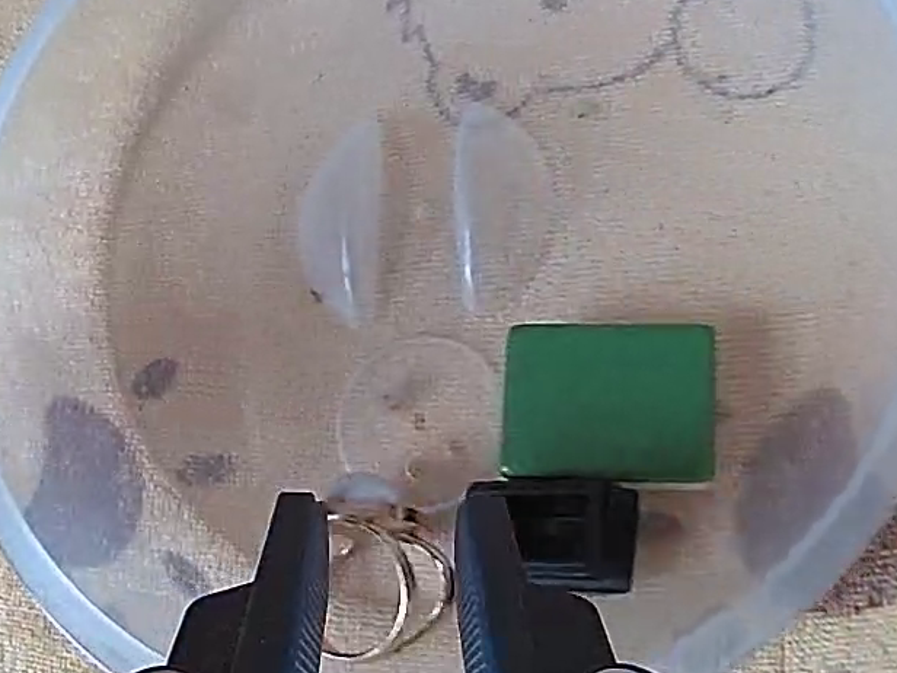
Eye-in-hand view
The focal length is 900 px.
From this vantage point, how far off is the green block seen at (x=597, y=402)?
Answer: Looking through the camera, the green block seen at (x=597, y=402) is about 0.156m away.
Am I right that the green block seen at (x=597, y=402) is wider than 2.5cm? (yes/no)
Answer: yes
